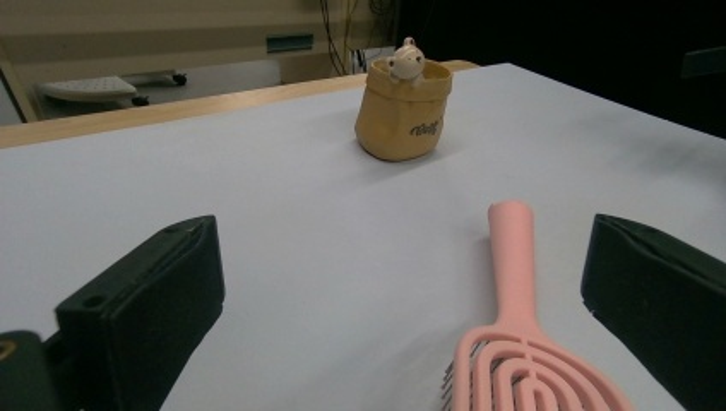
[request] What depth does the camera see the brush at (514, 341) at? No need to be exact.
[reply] 0.18 m
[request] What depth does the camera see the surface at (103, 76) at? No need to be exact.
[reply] 1.20 m
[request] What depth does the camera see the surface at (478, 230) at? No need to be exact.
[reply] 0.28 m
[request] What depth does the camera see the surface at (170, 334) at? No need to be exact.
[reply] 0.07 m
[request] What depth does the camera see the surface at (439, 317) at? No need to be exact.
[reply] 0.22 m
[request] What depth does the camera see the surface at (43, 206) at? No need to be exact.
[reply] 0.25 m
